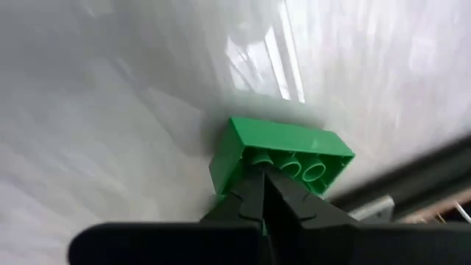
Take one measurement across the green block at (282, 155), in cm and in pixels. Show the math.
Real span ~ 6.9 cm
Endpoints: (212, 158), (354, 153)
Span in the image = sqrt((354 - 212)**2 + (158 - 153)**2) = 142 px
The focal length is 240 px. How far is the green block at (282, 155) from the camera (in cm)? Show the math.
Depth = focal length * real span / span in the image = 240 * 6.9 / 142 = 11.7 cm
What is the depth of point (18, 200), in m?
0.105
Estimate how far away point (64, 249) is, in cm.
13.6
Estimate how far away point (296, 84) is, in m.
0.108
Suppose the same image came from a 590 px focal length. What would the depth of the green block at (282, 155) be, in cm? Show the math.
Depth = focal length * real span / span in the image = 590 * 6.9 / 142 = 28.7 cm
